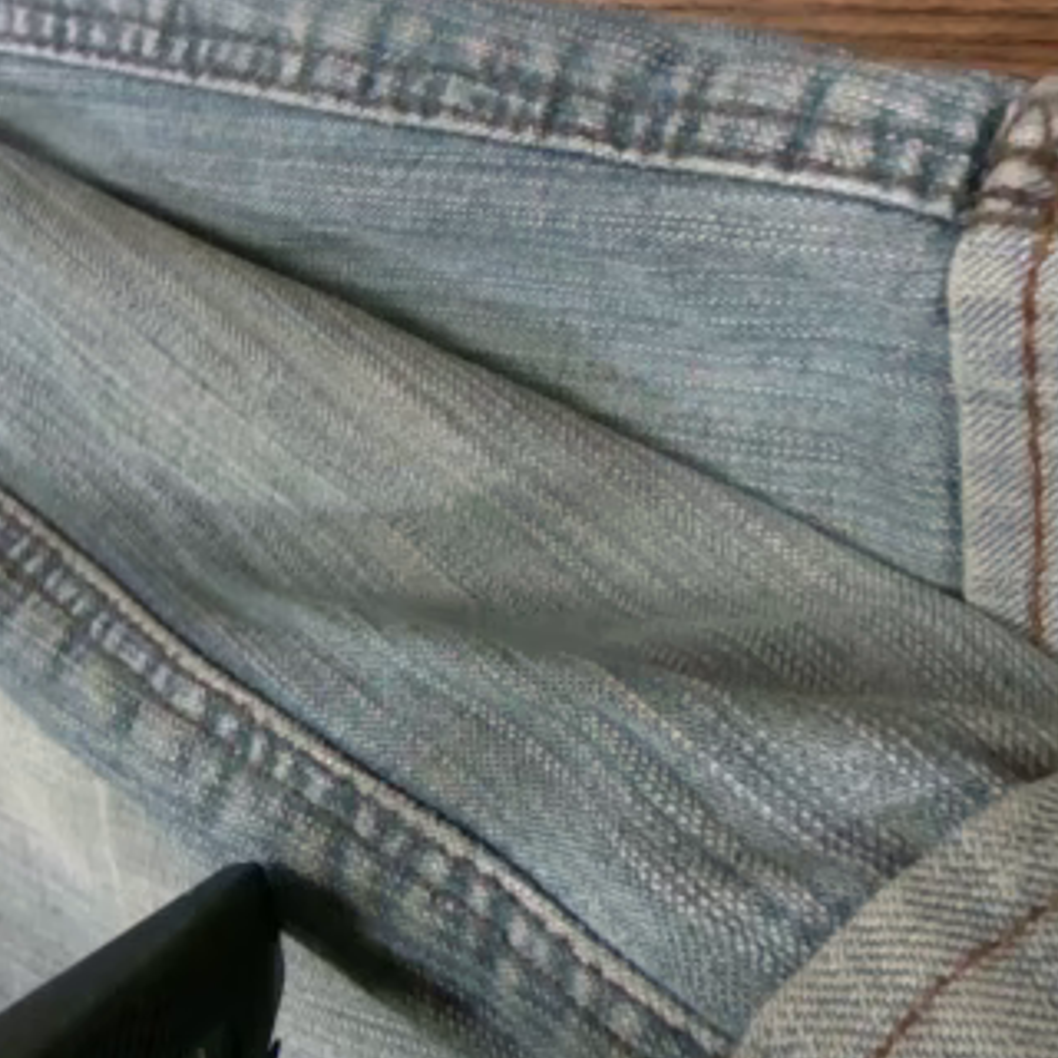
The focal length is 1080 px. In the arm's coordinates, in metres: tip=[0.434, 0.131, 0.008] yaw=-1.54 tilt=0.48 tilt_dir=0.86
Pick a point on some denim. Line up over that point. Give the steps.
Denim: at (319, 352)
Spot straight below the gripper: (685, 922)
Offset right in the image ≈ -0.043 m
Offset up in the image ≈ 0.050 m
Image right, in the arm's axes = (cos(yaw), sin(yaw)) = (cos(-1.54), sin(-1.54)) = (0.031, -1.000)
Image up, in the arm's axes = (-sin(yaw), cos(yaw)) = (1.000, 0.031)
Move = offset right × image right + offset up × image up = -0.043 × (0.031, -1.000) + 0.050 × (1.000, 0.031) = (0.049, 0.045) m
Target = tip + move = (0.434, 0.131) + (0.049, 0.045) = (0.483, 0.176) m
Distance to move = √(0.049² + 0.045²) = 0.067 m
Lined up already (within 0.02 m)? 0.067 ≥ 0.02, so no
